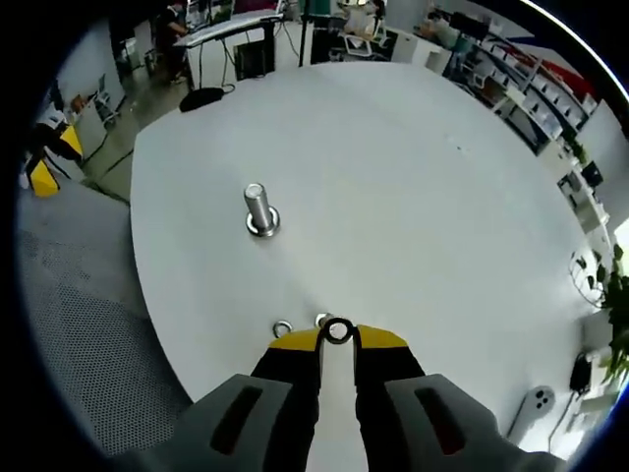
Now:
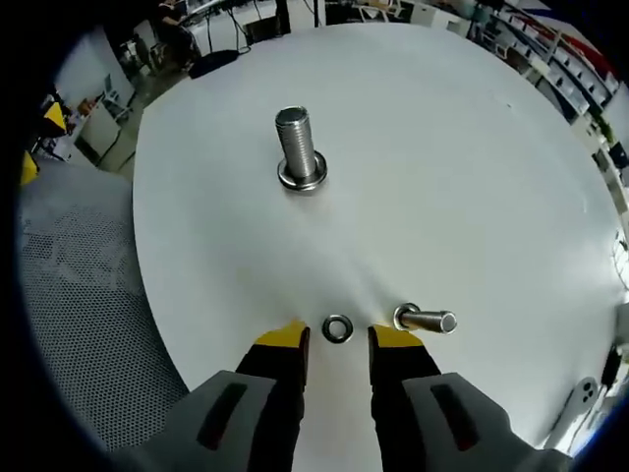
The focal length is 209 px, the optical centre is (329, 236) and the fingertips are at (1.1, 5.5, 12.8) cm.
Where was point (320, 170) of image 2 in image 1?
[275, 223]
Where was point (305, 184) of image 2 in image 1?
[264, 232]
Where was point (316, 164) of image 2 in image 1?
[273, 219]
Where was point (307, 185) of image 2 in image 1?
[266, 233]
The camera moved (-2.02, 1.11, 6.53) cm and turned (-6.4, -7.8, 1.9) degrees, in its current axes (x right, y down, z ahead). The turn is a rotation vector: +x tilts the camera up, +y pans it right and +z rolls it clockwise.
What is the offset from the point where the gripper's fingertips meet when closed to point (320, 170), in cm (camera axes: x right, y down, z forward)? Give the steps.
Match in image 1: (275, 223)
Lens distortion: too large to triangulate
Estimated depth ≈ 14.3 cm
Right of the camera ≈ -0.6 cm
Down from the camera ≈ -4.7 cm
From the fingertips = (right, down, depth) − fingertips = (-0.6, -4.7, 14.3) − (1.1, 5.5, 12.8) = (-1.7, -10.2, 1.5) cm
Between the fingers? no
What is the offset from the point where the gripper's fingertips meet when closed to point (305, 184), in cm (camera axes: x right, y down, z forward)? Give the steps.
Match in image 1: (264, 232)
Lens distortion: small
With the camera's turn undone = (264, 232) rotated by (6.4, 7.8, -1.9) degrees = (293, 211)
Parallax in y = 211 − 184 = 27 px
Pixels from centre = 211 − 236 = -25 px
Depth = (focal length × move down − pixels from centre × move ahead) / parallax = (209 × 1.11 − (-25) × 6.53) / 27 = (231.99 − (-163.25)) / 27 = 395.24 / 27 = 14.6 cm
Right of the camera = (x − centre x) × depth / focal length = (305 − 329) × 14.6 / 209 = -1.7 cm
Down from the camera = (y − centre y) × depth / focal length = (184 − 236) × 14.6 / 209 = -3.6 cm
From the fingertips = (right, down, depth) − fingertips = (-1.7, -3.6, 14.6) − (1.1, 5.5, 12.8) = (-2.8, -9.1, 1.8) cm
Between the fingers? no
